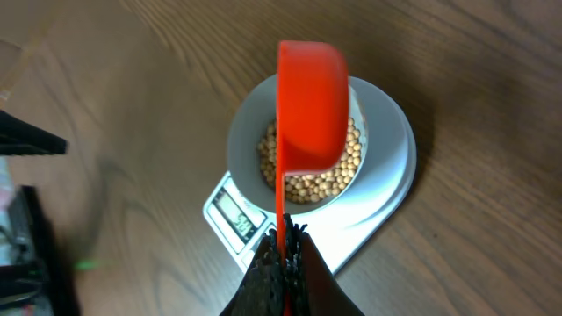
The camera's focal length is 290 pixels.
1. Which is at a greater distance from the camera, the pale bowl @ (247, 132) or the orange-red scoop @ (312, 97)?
My answer is the pale bowl.
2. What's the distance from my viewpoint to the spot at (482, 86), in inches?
Roughly 9.6 inches.
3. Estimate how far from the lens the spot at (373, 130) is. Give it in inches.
It's roughly 9.3 inches from the lens.
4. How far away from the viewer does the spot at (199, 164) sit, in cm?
Depth: 36.9 centimetres.
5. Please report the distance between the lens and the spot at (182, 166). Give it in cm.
38.3 centimetres or so.
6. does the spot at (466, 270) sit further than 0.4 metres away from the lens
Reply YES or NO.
NO
